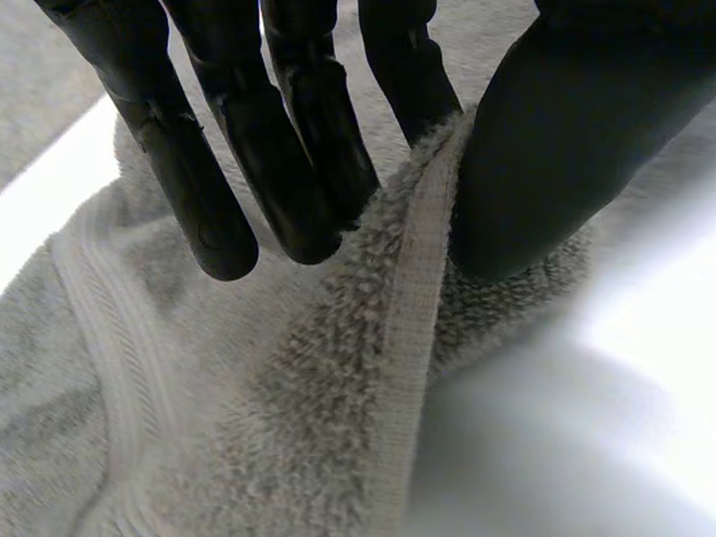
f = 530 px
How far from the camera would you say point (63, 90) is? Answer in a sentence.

I'd estimate 60.9 centimetres.

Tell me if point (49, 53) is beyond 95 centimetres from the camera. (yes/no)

no

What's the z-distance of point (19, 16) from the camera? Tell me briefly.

56.5 centimetres, roughly.

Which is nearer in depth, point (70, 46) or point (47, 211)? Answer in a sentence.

Point (47, 211) is the nearer one.

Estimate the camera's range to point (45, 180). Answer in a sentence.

I'd estimate 53.3 centimetres.

